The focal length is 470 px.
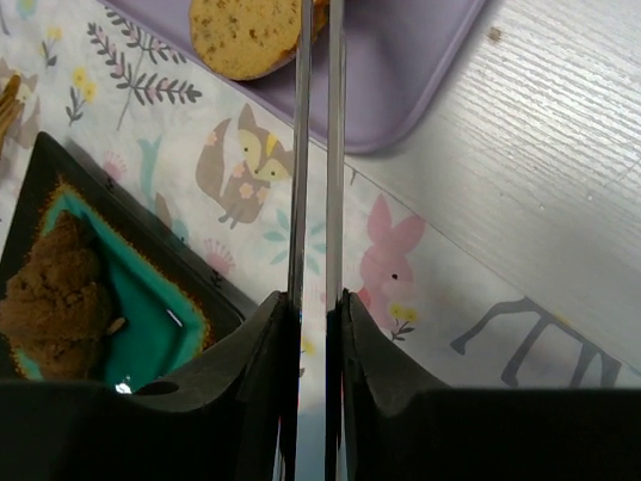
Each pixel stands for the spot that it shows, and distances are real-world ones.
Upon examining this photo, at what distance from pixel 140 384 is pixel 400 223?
20.8cm

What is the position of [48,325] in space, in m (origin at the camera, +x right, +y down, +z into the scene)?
(-0.161, 0.050, 0.278)

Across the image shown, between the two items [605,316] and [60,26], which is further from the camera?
[60,26]

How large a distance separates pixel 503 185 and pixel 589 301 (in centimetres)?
5.8

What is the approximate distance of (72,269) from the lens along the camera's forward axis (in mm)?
293

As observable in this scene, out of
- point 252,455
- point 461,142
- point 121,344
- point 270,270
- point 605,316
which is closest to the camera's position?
point 252,455

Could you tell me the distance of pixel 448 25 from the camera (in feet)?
0.648

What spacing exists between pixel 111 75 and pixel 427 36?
0.212m

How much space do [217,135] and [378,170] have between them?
0.101 m

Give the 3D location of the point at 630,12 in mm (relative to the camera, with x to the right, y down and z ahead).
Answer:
(114, -84, 168)

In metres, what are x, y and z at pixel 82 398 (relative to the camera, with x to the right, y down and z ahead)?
(-0.019, 0.012, 0.037)

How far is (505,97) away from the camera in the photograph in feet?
0.630

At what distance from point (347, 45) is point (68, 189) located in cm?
21.5

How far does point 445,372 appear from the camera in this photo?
0.213 m

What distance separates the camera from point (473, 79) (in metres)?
0.197

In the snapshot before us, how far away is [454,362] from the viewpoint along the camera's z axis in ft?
0.693

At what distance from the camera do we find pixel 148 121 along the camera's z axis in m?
0.296

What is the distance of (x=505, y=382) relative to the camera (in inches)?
7.89

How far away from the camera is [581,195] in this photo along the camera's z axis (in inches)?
7.12

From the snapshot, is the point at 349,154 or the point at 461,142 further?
the point at 349,154

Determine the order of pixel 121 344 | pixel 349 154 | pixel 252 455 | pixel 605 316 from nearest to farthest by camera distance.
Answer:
pixel 252 455, pixel 605 316, pixel 349 154, pixel 121 344

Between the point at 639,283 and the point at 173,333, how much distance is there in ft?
0.801

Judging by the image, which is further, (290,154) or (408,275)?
(290,154)
